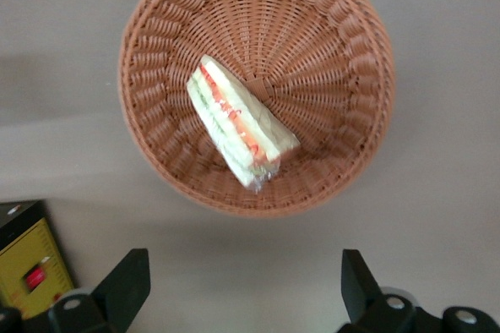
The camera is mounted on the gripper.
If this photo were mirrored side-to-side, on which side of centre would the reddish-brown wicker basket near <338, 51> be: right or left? left
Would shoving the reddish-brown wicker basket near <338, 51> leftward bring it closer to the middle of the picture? yes
